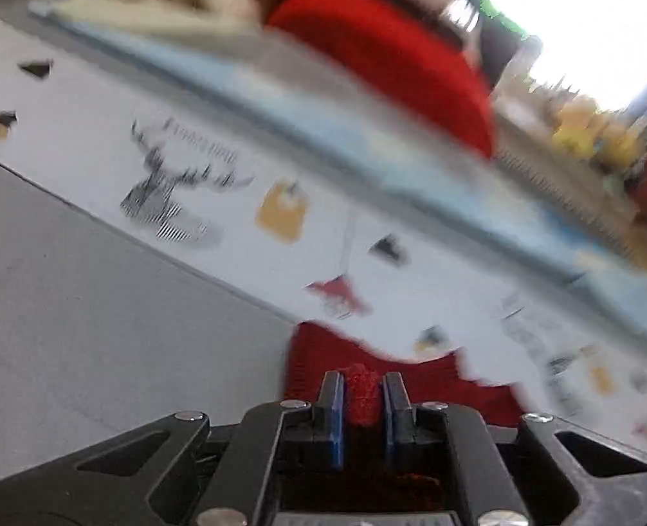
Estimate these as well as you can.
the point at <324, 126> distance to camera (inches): 34.7
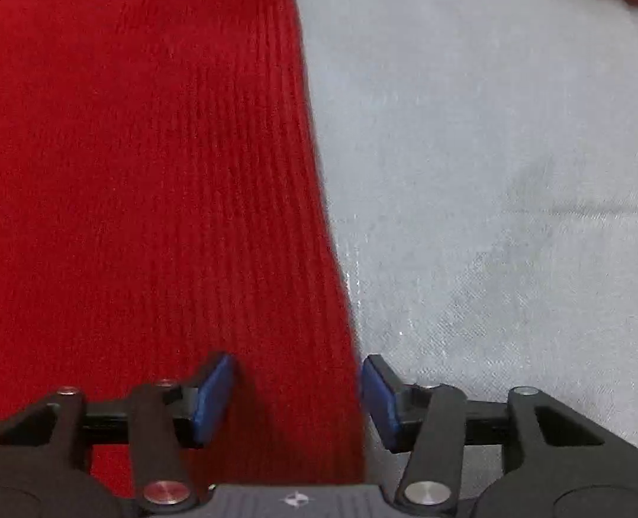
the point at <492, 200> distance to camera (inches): 7.9
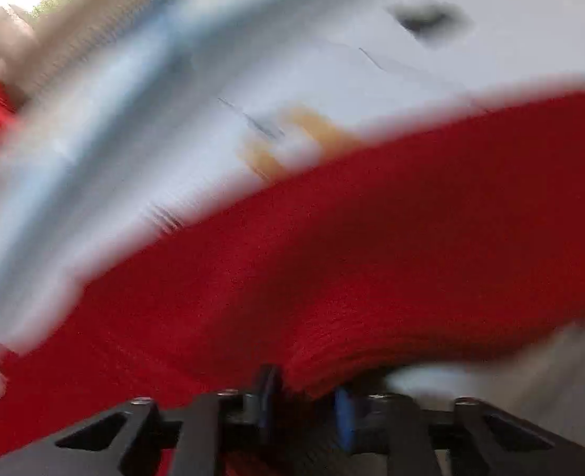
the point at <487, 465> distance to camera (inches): 2.2
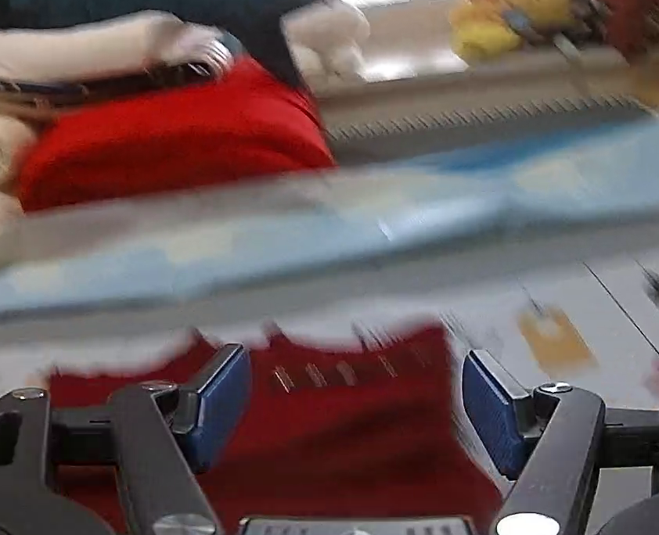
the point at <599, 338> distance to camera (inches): 23.3
